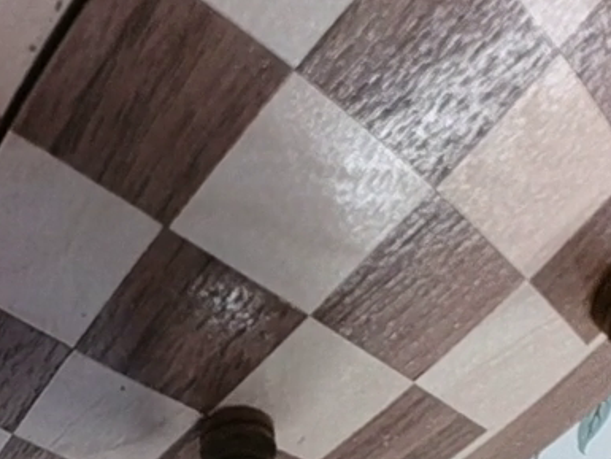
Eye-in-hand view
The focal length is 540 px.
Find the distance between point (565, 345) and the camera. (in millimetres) Its depth is about 109mm.
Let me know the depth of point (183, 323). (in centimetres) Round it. Point (183, 323) sits about 9cm away.
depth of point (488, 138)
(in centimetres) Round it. About 8cm from the camera.
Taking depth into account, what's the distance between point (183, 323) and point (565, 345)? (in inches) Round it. About 3in, straight-line.
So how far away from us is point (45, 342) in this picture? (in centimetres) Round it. It's roughly 9cm from the lens.
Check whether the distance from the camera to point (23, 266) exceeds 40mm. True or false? True.
